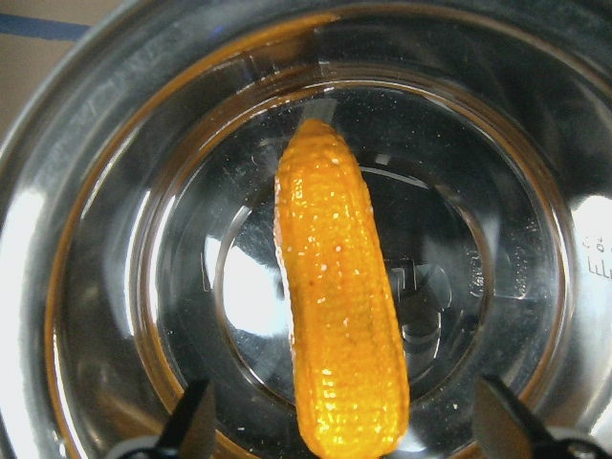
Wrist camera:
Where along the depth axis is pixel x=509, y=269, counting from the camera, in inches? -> 8.3 in
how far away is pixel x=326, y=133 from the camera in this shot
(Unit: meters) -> 0.175 m
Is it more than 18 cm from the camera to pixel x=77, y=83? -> no
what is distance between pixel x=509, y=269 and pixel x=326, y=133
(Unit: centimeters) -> 11.1 cm
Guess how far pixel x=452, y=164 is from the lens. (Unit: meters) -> 0.204 m
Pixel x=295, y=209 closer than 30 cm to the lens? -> yes
